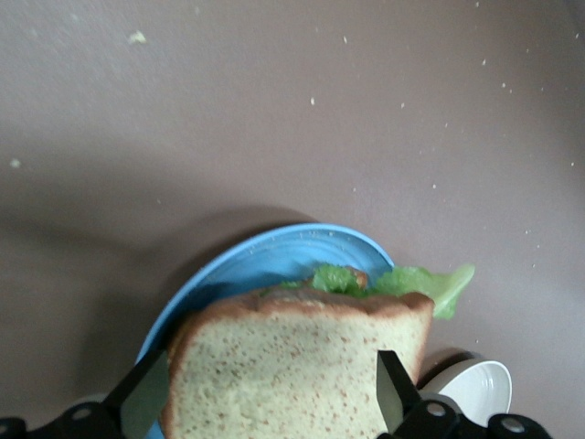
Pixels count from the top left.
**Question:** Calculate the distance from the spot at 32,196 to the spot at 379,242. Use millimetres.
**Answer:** 223 millimetres

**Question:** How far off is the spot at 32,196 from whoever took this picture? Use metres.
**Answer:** 0.158 metres

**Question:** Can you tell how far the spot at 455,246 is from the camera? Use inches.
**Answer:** 13.1 inches

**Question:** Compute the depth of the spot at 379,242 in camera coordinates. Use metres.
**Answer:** 0.280 metres

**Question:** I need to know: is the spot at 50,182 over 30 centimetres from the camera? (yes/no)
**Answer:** No

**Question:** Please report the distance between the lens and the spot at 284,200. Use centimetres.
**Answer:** 22.5 centimetres

